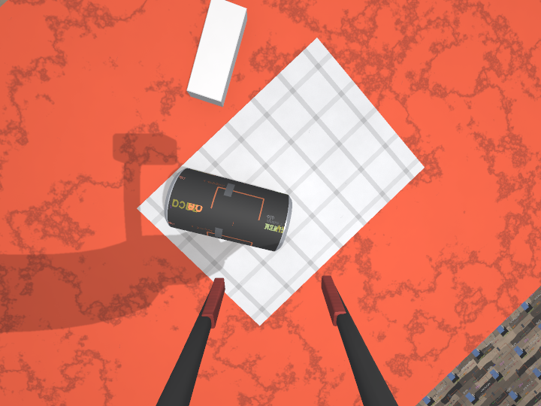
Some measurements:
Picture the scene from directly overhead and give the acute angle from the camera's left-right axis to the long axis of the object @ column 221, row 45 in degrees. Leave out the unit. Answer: 74
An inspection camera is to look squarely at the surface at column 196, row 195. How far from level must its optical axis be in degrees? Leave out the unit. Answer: 72
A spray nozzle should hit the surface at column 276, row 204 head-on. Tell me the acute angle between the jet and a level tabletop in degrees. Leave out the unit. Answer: 51
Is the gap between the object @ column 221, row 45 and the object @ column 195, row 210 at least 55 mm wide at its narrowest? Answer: Yes
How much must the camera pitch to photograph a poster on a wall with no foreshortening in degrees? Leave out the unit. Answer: 84
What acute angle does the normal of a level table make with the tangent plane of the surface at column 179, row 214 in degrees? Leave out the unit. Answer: 68
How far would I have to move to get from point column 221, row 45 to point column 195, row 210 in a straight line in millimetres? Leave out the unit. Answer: 191
